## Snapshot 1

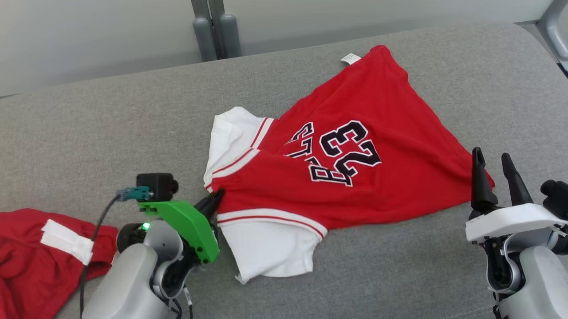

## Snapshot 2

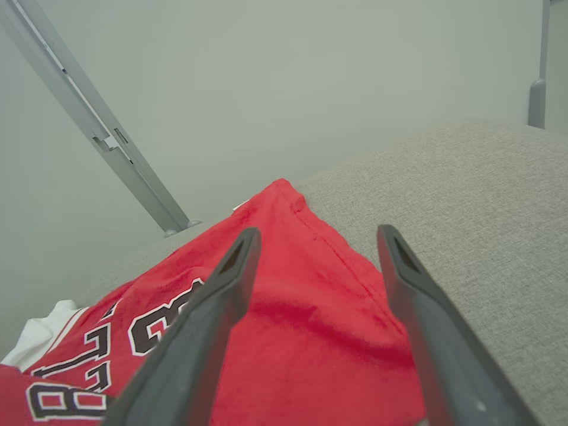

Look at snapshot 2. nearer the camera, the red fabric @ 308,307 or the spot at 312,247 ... The red fabric @ 308,307
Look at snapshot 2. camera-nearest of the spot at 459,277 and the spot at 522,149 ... The spot at 459,277
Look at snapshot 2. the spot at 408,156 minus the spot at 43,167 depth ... -306 mm
